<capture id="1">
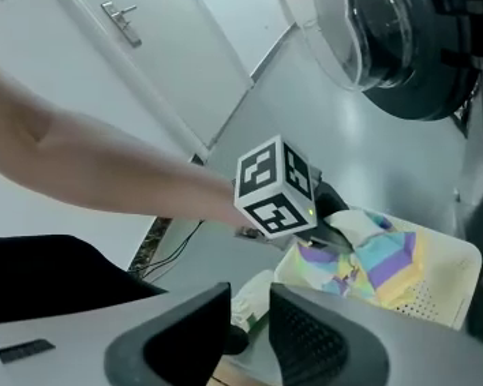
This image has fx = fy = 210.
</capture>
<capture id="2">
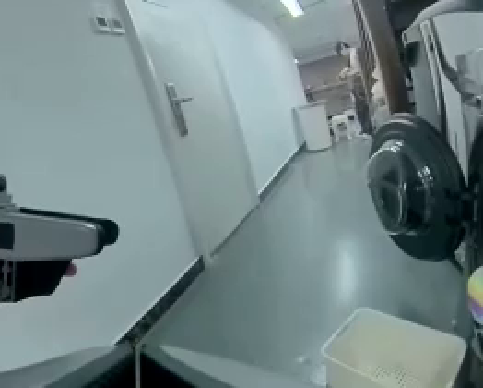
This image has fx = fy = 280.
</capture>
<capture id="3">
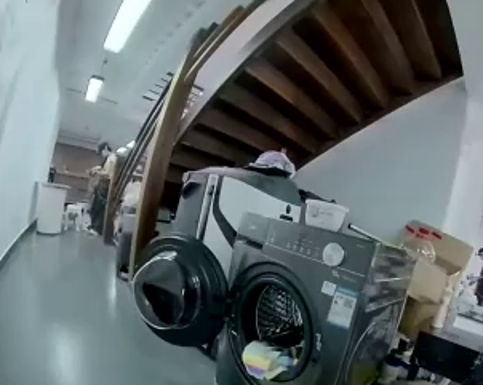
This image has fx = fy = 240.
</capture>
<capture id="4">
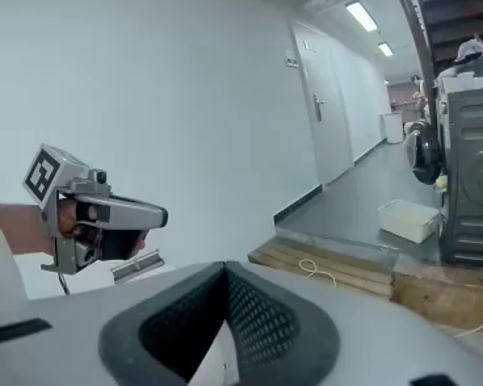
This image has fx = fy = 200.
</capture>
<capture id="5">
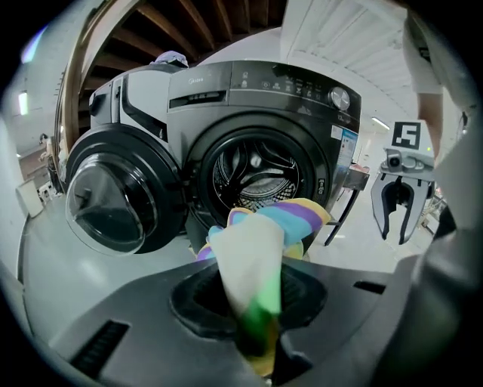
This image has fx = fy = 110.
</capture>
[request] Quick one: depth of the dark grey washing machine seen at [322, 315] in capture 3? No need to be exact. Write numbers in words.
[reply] fifty-eight centimetres
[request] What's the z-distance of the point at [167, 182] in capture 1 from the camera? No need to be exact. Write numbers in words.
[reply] twenty-three centimetres
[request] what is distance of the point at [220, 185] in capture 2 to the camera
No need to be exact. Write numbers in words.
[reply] two hundred six centimetres
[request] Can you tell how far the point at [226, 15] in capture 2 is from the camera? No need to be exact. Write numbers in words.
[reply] two hundred eighty-five centimetres
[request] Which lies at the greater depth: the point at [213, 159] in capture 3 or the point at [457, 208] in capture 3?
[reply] the point at [213, 159] in capture 3
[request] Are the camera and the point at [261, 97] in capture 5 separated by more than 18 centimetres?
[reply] yes
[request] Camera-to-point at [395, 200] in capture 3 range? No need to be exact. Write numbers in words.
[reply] one hundred eighty-one centimetres
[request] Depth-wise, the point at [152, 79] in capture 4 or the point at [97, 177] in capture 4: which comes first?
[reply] the point at [97, 177] in capture 4
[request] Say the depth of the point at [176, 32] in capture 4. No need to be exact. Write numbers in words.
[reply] one hundred three centimetres
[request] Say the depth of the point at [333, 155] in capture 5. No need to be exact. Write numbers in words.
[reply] twenty-seven centimetres
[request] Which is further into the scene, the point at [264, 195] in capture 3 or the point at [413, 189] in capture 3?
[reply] the point at [413, 189] in capture 3
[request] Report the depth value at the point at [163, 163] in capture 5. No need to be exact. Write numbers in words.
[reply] twenty-seven centimetres
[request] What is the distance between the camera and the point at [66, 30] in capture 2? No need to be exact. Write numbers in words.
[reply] ninety-eight centimetres
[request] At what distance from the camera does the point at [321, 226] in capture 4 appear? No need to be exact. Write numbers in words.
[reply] one hundred fifty-seven centimetres
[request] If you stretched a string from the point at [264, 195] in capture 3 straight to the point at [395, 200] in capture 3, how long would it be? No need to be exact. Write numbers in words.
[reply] one hundred twenty-nine centimetres
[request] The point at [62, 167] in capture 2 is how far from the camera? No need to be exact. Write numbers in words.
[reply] eighty-nine centimetres
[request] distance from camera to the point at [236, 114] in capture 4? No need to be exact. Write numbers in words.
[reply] one hundred forty-two centimetres
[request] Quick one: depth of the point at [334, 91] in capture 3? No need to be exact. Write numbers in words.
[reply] one hundred eighty-nine centimetres
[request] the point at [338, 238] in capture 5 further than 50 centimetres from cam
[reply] yes
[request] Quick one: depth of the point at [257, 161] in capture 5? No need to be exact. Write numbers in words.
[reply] seventy-three centimetres
